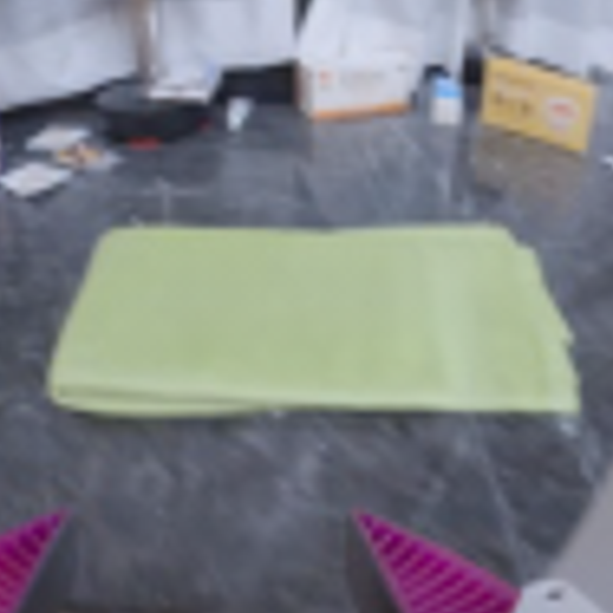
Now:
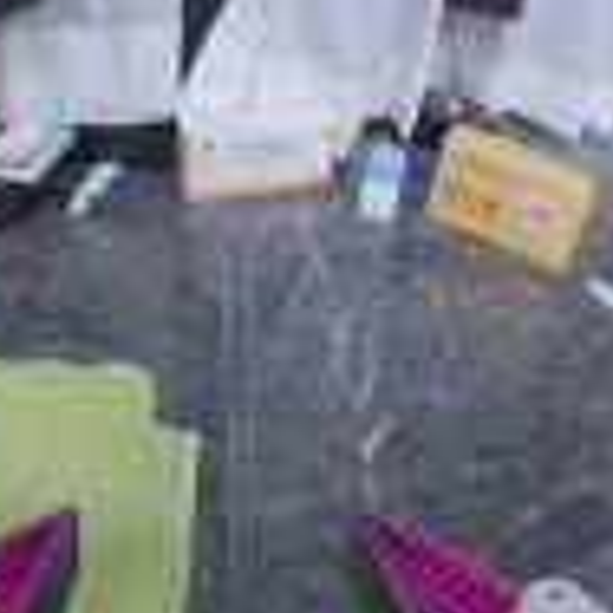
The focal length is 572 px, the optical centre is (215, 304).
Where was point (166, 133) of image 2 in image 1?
[286, 74]
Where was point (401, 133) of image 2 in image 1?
[451, 75]
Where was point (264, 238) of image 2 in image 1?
[371, 135]
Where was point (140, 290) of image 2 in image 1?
[299, 165]
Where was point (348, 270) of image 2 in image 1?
[436, 151]
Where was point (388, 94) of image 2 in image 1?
[438, 45]
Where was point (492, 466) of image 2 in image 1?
[557, 244]
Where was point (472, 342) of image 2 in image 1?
[528, 186]
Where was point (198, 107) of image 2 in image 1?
[312, 52]
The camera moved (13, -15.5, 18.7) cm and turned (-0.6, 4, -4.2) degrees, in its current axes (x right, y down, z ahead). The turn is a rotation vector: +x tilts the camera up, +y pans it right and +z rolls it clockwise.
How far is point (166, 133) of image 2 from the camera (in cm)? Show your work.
Same point in image 1: (286, 74)
Lens distortion: too large to triangulate
Depth ≈ 61.7 cm
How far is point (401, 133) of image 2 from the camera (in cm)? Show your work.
Same point in image 1: (451, 75)
Lens distortion: too large to triangulate
Depth ≈ 76.7 cm
